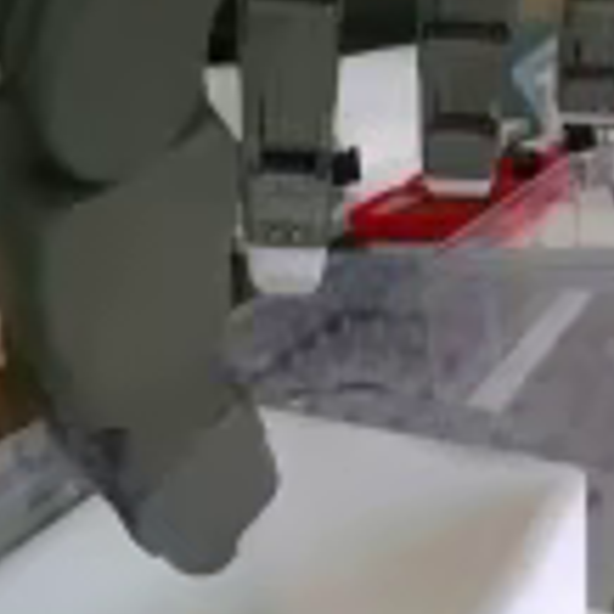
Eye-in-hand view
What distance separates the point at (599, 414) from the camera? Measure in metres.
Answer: It's about 0.311m away.
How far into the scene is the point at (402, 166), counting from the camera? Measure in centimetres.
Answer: Its depth is about 128.6cm.
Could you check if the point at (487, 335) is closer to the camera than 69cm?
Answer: Yep.
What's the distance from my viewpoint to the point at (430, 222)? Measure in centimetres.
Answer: It's 85.1cm away.
